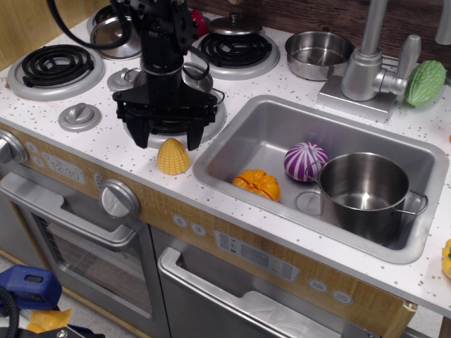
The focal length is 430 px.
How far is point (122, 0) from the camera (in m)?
0.31
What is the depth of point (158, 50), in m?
0.37
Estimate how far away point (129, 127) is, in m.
0.44
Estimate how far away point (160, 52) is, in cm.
37.1
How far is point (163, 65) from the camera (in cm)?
38.1
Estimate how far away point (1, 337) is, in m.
0.26
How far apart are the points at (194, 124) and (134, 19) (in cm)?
11.8
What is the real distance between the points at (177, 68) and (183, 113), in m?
0.06
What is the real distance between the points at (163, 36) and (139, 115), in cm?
10.1
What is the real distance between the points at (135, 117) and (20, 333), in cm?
23.0
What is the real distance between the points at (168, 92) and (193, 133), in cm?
5.6
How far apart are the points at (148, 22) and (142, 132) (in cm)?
12.3
